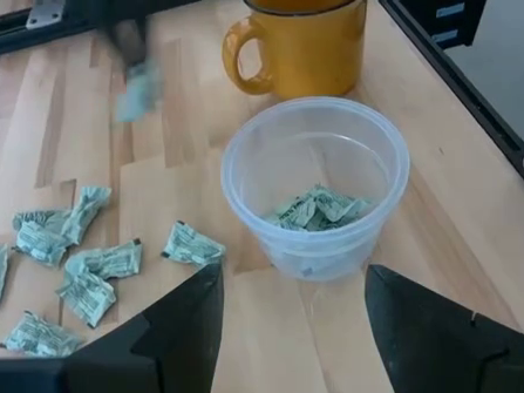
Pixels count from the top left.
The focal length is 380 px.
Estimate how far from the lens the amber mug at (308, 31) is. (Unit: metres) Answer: Its depth is about 0.302 m.
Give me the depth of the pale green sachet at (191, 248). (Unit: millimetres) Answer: 285 mm from the camera.
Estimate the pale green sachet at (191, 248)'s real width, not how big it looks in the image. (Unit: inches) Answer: About 0.9 in across.
